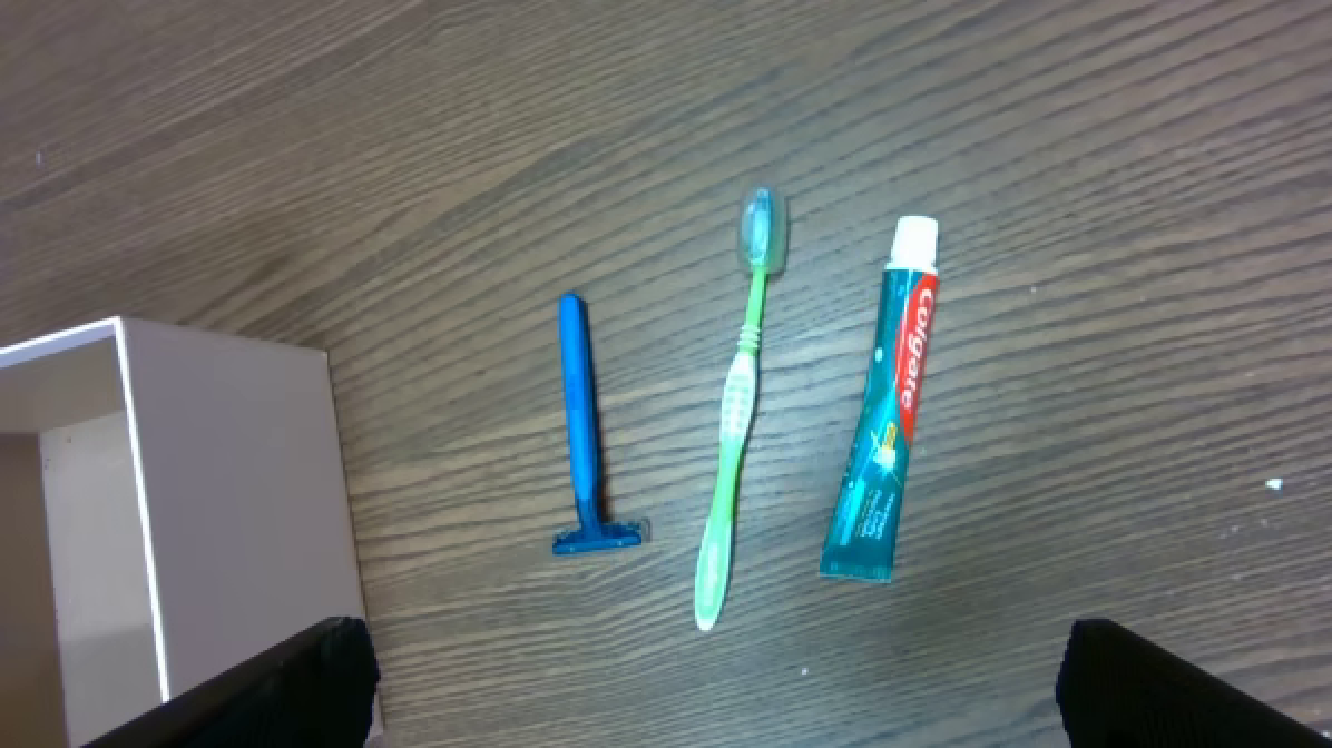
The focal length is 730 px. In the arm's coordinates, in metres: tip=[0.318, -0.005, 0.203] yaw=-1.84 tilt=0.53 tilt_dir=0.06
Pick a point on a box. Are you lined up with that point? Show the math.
Box: at (181, 553)
Going straight down, the gripper lands at: (802, 514)
Gap right in the image: about -0.227 m
Gap up in the image: about -0.013 m
Image right, in the arm's axes = (cos(yaw), sin(yaw)) = (cos(-1.84), sin(-1.84)) = (-0.266, -0.964)
Image up, in the arm's axes = (-sin(yaw), cos(yaw)) = (0.964, -0.266)
Move = gap right * image right + gap up * image up = -0.227 * (-0.266, -0.964) + (-0.013) * (0.964, -0.266) = (0.048, 0.222) m
New position = tip + move = (0.318, -0.005) + (0.048, 0.222) = (0.366, 0.217) m
Distance to move = sqrt(0.048^2 + 0.222^2) = 0.227 m
Lined up (within 0.02 m)? 0.227 >= 0.02, so no
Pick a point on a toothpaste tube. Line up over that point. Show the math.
Toothpaste tube: at (858, 553)
Going straight down, the gripper lands at: (802, 514)
Gap right in the image: about 0.023 m
Gap up in the image: about -0.013 m
Image right, in the arm's axes = (cos(yaw), sin(yaw)) = (cos(-1.84), sin(-1.84)) = (-0.266, -0.964)
Image up, in the arm's axes = (-sin(yaw), cos(yaw)) = (0.964, -0.266)
Move = gap right * image right + gap up * image up = 0.023 * (-0.266, -0.964) + (-0.013) * (0.964, -0.266) = (-0.019, -0.019) m
New position = tip + move = (0.318, -0.005) + (-0.019, -0.019) = (0.299, -0.024) m
Distance to move = sqrt((-0.019)^2 + (-0.019)^2) = 0.027 m
Lined up already (within 0.02 m)? 0.027 >= 0.02, so no
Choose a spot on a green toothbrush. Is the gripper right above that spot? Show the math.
Green toothbrush: at (765, 210)
Going straight down, the gripper lands at: (802, 514)
Gap right in the image: about -0.014 m
Gap up in the image: about 0.127 m
Image right, in the arm's axes = (cos(yaw), sin(yaw)) = (cos(-1.84), sin(-1.84)) = (-0.266, -0.964)
Image up, in the arm's axes = (-sin(yaw), cos(yaw)) = (0.964, -0.266)
Move = gap right * image right + gap up * image up = -0.014 * (-0.266, -0.964) + 0.127 * (0.964, -0.266) = (0.126, -0.020) m
New position = tip + move = (0.318, -0.005) + (0.126, -0.020) = (0.444, -0.025) m
Distance to move = sqrt(0.126^2 + (-0.020)^2) = 0.128 m
Lined up (within 0.02 m)? 0.128 >= 0.02, so no
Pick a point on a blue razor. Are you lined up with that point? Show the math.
Blue razor: at (602, 535)
Going straight down, the gripper lands at: (802, 514)
Gap right in the image: about -0.085 m
Gap up in the image: about -0.010 m
Image right, in the arm's axes = (cos(yaw), sin(yaw)) = (cos(-1.84), sin(-1.84)) = (-0.266, -0.964)
Image up, in the arm's axes = (-sin(yaw), cos(yaw)) = (0.964, -0.266)
Move = gap right * image right + gap up * image up = -0.085 * (-0.266, -0.964) + (-0.010) * (0.964, -0.266) = (0.013, 0.085) m
New position = tip + move = (0.318, -0.005) + (0.013, 0.085) = (0.331, 0.080) m
Distance to move = sqrt(0.013^2 + 0.085^2) = 0.086 m
Lined up (within 0.02 m)? 0.086 >= 0.02, so no
